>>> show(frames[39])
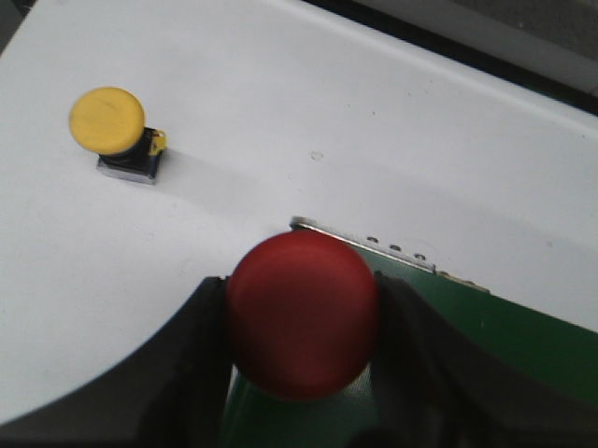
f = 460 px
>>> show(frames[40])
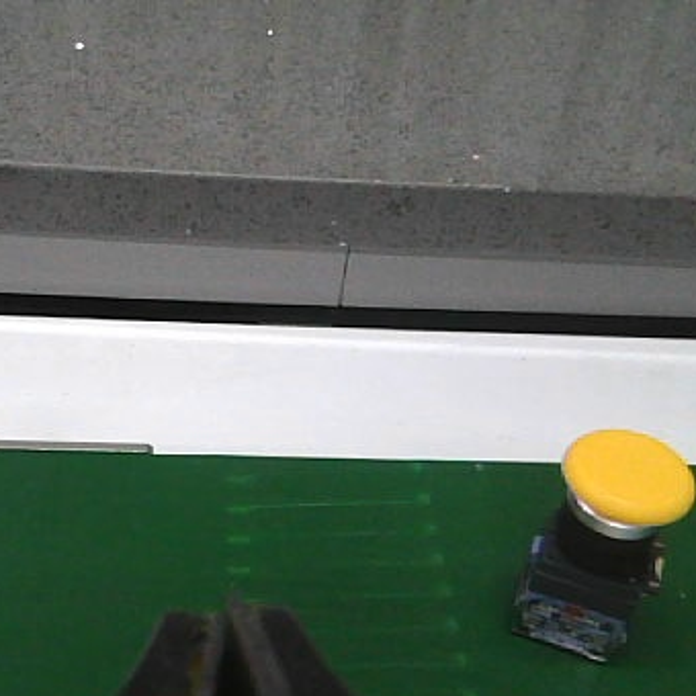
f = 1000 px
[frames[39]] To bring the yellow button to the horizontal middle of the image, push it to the right.
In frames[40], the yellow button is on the right.
